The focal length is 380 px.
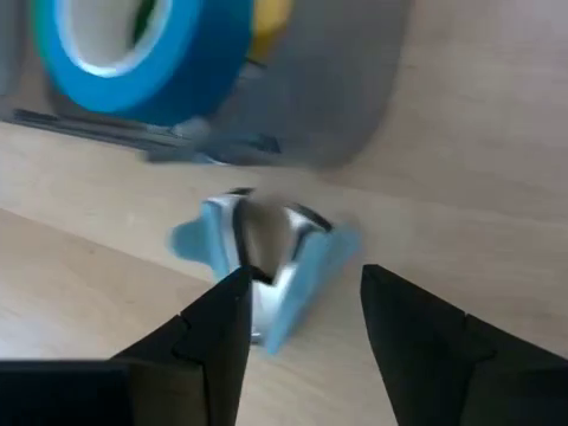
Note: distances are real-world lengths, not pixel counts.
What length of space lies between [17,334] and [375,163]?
0.24 meters

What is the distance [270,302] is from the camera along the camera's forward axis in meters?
0.13

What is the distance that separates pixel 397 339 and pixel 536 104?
78mm

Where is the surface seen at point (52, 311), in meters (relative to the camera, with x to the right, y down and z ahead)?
(-0.134, 0.057, 0.213)

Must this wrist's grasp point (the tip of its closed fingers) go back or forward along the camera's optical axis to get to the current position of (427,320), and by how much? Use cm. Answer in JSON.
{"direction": "back", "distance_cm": 3.8}

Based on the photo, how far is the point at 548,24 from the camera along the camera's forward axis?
106 millimetres

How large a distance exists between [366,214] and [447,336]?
69 millimetres

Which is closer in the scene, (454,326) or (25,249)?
(454,326)

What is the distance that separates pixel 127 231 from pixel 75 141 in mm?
64

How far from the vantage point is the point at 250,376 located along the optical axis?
152 mm

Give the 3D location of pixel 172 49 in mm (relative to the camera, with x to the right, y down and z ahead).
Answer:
(-29, -43, 98)

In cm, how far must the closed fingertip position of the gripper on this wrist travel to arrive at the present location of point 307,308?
3.5

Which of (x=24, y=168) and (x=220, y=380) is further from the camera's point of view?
(x=24, y=168)

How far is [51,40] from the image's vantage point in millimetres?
118

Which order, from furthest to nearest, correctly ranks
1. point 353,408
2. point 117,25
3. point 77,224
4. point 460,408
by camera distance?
point 77,224
point 353,408
point 117,25
point 460,408

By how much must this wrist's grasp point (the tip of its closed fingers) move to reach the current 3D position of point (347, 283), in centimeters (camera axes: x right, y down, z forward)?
(1.6, 0.6, 2.4)

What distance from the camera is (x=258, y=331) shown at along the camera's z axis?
5.31 inches

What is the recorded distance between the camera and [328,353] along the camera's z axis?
0.14 metres

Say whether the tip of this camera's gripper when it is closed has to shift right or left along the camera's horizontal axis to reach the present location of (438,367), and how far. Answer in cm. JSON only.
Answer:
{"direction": "right", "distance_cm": 2.1}

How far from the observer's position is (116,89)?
4.19 inches

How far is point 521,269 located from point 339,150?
6.6cm

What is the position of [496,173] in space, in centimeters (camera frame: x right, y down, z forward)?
(6.2, -1.2, 11.3)

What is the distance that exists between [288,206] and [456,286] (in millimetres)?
62

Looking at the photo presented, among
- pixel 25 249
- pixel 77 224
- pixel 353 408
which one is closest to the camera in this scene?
pixel 353 408

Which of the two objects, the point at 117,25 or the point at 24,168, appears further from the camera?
the point at 24,168

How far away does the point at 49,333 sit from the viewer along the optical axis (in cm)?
21.5

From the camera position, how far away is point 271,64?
147 mm
